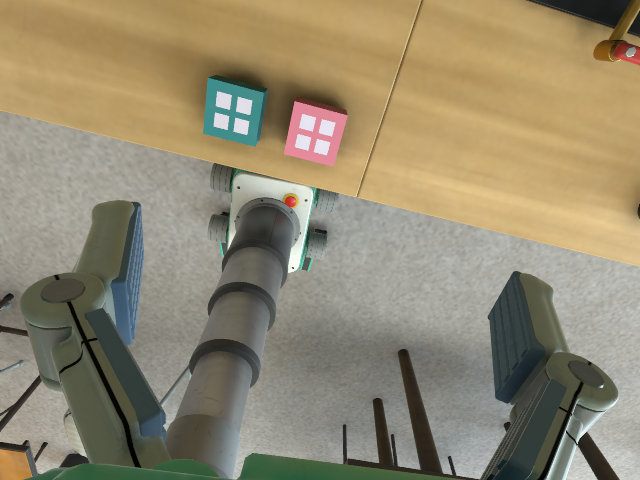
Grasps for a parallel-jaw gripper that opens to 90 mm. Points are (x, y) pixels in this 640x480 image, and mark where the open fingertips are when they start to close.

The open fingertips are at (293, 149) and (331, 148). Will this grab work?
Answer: No

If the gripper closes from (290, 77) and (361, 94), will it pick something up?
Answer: No

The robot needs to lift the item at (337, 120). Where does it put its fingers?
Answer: [[282, 121], [348, 138]]

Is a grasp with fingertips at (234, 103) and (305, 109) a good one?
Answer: No

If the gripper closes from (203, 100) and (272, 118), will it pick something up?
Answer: Yes

